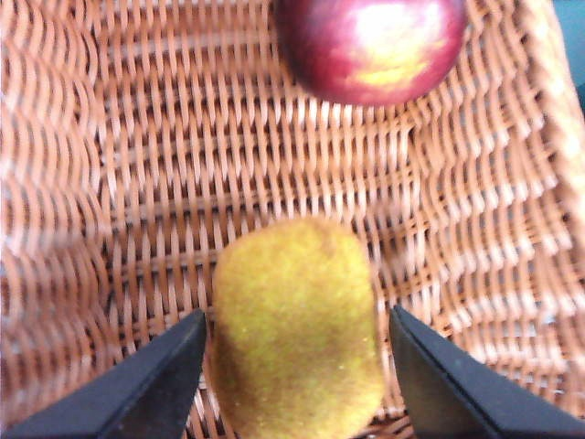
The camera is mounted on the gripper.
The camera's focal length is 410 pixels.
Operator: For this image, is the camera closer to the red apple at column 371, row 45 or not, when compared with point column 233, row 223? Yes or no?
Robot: yes
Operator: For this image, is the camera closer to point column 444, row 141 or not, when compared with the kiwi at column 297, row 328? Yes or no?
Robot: no
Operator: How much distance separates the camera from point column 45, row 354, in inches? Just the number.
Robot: 4.8
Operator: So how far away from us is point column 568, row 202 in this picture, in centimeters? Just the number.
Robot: 13.4
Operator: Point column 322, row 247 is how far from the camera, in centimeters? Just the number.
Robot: 11.8
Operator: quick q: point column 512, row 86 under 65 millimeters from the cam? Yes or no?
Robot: no
